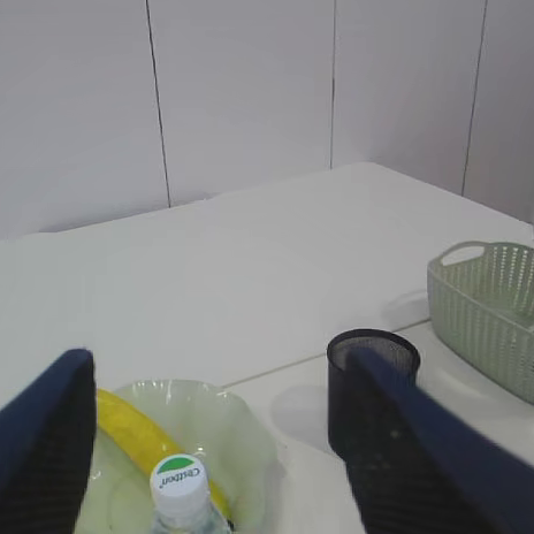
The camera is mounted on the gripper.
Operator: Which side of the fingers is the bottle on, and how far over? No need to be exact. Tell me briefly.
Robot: Close to 0.02 metres left.
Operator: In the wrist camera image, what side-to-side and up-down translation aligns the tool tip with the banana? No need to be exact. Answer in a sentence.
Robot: 0.07 metres left and 0.29 metres down should do it.
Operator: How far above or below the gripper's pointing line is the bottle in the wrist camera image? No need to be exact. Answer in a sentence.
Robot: I'd say 0.17 metres down.
